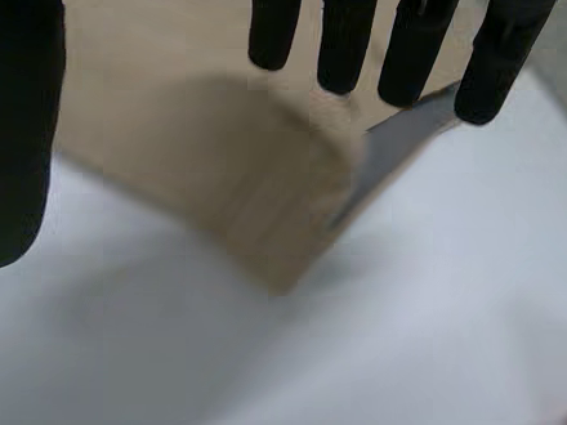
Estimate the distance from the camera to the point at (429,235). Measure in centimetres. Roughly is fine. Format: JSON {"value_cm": 30}
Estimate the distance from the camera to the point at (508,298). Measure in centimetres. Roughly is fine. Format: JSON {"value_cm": 31}
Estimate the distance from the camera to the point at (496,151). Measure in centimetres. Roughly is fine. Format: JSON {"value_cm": 41}
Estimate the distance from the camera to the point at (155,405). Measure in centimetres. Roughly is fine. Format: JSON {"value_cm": 16}
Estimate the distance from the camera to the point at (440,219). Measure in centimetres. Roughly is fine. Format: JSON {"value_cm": 31}
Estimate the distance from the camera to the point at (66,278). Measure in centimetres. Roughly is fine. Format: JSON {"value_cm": 17}
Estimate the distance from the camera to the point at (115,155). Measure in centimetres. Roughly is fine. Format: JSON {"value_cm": 20}
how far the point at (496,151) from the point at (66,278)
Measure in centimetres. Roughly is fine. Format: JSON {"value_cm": 35}
